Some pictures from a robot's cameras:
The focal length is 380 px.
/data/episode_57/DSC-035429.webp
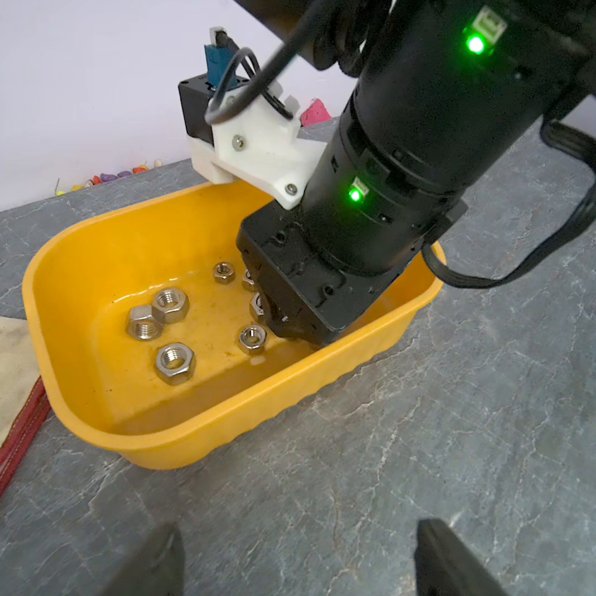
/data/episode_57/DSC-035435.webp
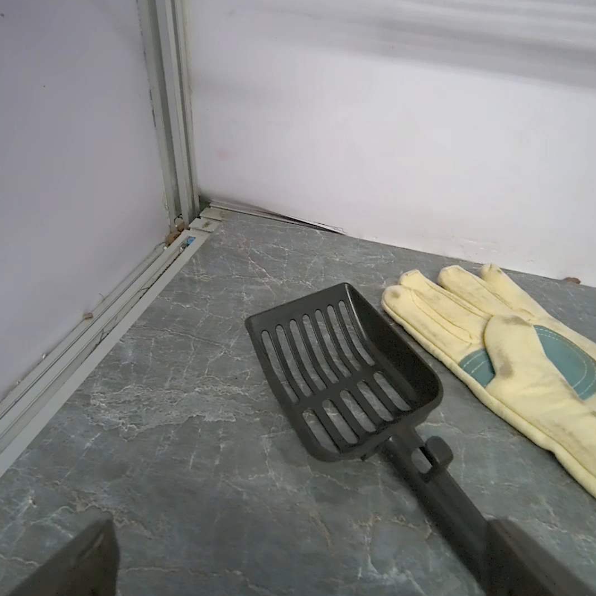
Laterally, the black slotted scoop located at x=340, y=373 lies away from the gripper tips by thirty-four millimetres to the right.
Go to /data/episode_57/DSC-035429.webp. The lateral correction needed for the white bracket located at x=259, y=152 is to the left.
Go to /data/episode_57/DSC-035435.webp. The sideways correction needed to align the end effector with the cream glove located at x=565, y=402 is one hundred eighty-four millimetres to the right.
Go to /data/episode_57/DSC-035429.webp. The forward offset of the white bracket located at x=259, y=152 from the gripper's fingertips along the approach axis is one hundred thirty millimetres.
